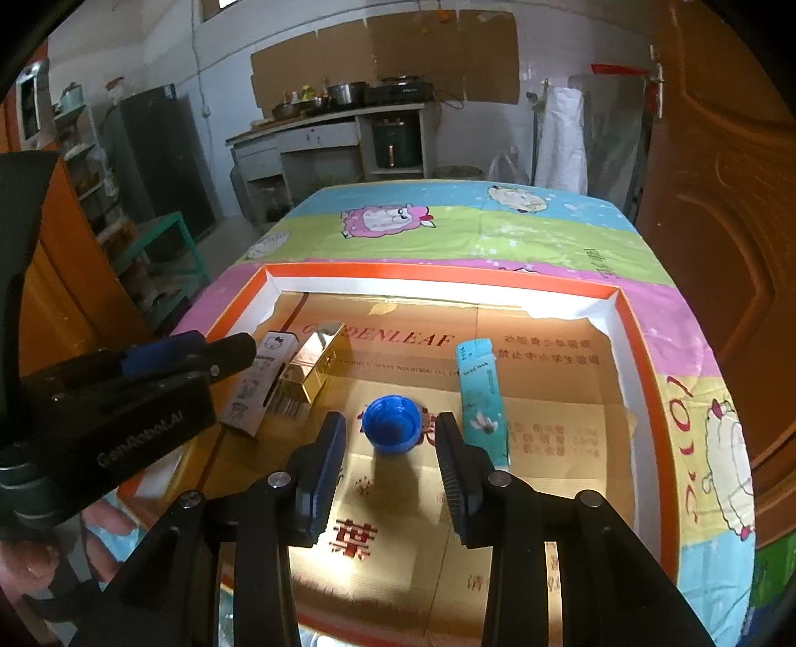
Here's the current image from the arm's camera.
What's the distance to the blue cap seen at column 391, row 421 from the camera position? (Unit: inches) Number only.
6.1
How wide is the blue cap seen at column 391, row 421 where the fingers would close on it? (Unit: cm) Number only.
3.1
